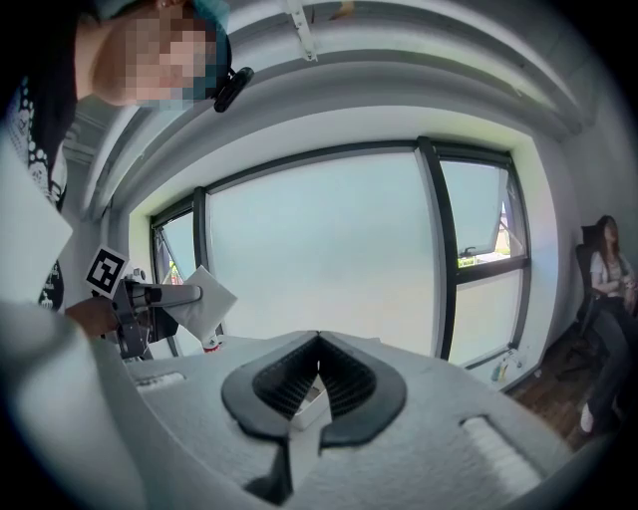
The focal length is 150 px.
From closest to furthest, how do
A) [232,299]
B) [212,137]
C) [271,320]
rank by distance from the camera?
[232,299] < [212,137] < [271,320]

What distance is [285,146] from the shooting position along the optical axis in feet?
2.504

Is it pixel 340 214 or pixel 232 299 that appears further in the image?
pixel 340 214

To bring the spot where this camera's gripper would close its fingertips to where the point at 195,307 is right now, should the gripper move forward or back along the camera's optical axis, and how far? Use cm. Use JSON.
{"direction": "forward", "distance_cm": 7.8}

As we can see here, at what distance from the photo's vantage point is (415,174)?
811 millimetres

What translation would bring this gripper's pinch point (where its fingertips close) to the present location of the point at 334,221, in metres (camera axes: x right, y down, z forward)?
(0.096, -0.256, 0.791)

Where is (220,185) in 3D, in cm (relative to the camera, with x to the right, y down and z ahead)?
(-75.4, -53.0, 96.9)

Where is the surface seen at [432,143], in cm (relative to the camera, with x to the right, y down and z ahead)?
(71.6, -71.0, 69.6)

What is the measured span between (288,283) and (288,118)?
3.045ft

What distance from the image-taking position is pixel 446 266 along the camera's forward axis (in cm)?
71.0

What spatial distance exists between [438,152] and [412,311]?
1.025 metres

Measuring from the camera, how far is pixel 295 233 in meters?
0.937

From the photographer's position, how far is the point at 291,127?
614 millimetres

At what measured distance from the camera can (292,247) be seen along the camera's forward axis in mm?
942

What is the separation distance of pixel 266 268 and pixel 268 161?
0.721 meters

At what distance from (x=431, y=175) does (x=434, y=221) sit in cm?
27.6

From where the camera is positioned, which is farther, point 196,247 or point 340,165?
point 196,247

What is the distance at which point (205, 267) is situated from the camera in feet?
3.288

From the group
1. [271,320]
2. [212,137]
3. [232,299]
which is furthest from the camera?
[271,320]

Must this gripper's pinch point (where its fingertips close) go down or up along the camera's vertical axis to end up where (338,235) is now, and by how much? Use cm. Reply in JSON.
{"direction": "up", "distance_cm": 17.1}

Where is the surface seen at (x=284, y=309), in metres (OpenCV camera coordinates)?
(-0.236, 0.365, 0.965)

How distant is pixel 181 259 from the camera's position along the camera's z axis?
115.3 cm

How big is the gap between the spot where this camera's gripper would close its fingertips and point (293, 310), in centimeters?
91.9

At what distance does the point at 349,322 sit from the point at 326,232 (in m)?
0.582

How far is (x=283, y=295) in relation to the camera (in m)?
0.962

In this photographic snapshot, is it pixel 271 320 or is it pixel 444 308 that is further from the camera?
pixel 271 320

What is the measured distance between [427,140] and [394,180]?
0.359m
